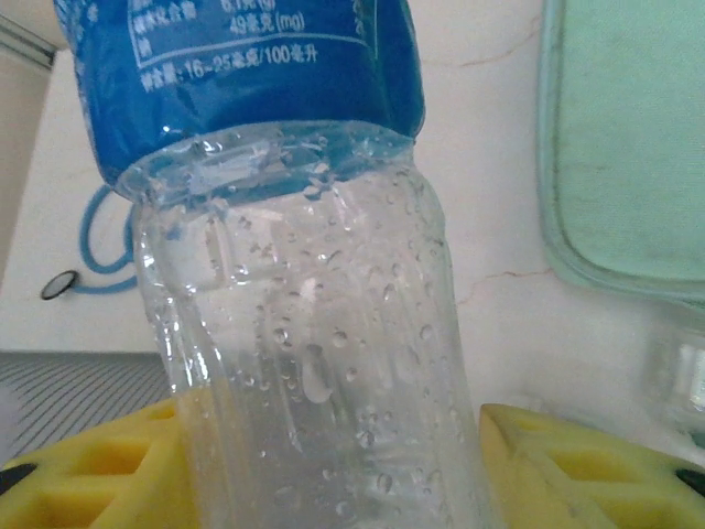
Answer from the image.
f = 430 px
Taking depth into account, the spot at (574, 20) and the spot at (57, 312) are 59.9 centimeters apart.
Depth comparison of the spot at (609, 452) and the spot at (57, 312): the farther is the spot at (57, 312).
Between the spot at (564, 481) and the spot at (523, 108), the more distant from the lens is the spot at (523, 108).
